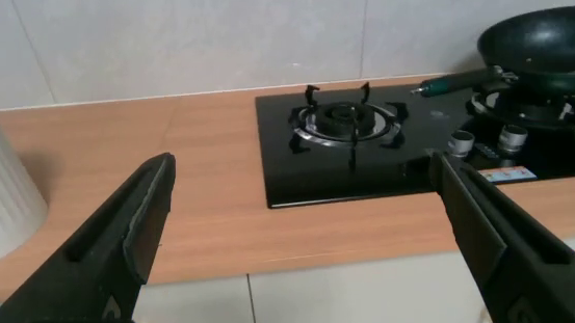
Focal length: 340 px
- Not the pixel distance, the real one: how far is the surface at 260,318 from the surface at 122,29? (Unit: centimeters) Number only.
= 67.2
- The surface at 327,286 vs the surface at 7,75: is the first one nearer the camera? Return a boolean.
= true
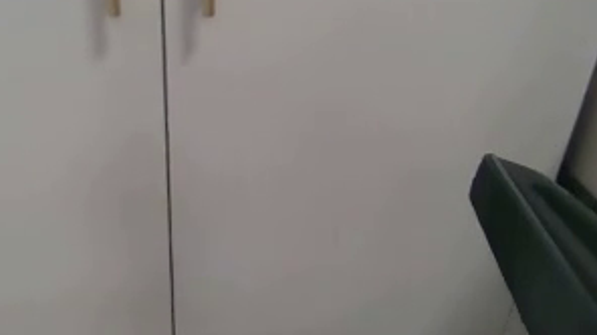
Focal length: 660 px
- Not the pixel distance, the real one: how far is the surface at 27,196 from the surface at 75,315? (Unit: centimeters) Number only.
= 16.9
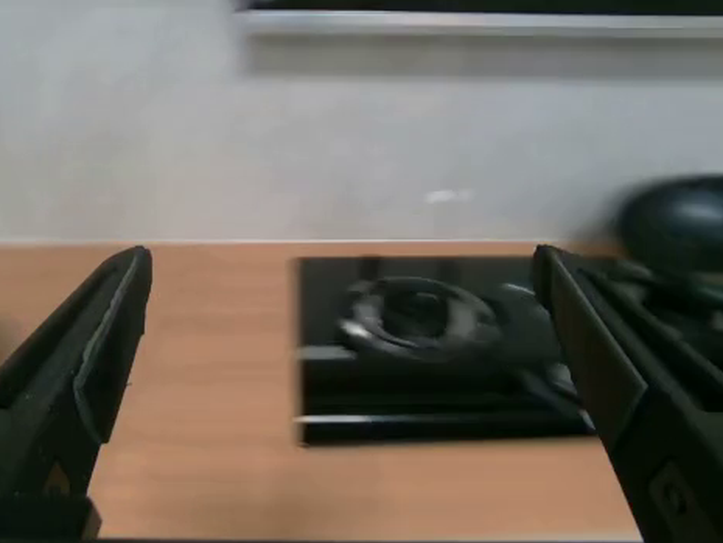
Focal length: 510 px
- Not the pixel distance, the real one: how far is the surface at 285,196 from the surface at 164,157? (Unit: centimeters) Number only.
= 21.2
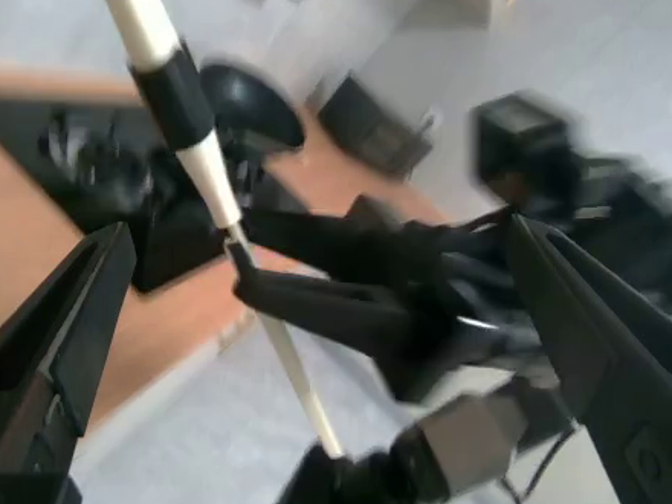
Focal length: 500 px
- Not the pixel distance, the real one: how far is the surface at 387,42 from the surface at 399,122? (Unit: centimeters) Number only.
= 39.4
